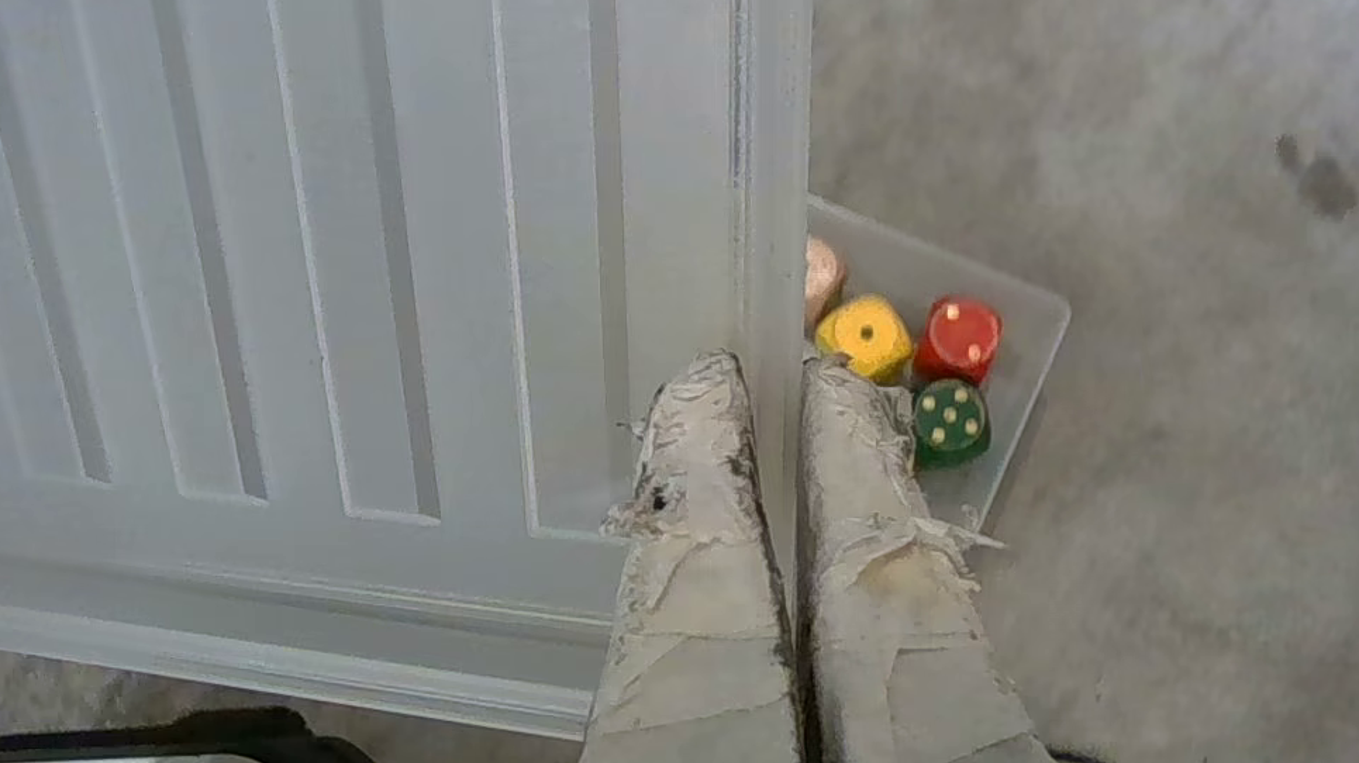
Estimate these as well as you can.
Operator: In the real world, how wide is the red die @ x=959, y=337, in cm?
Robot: roughly 5 cm
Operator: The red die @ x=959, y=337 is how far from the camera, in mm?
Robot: roughly 596 mm
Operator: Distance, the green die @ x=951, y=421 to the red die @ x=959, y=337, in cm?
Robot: roughly 6 cm
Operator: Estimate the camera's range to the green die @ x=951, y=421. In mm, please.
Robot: roughly 586 mm
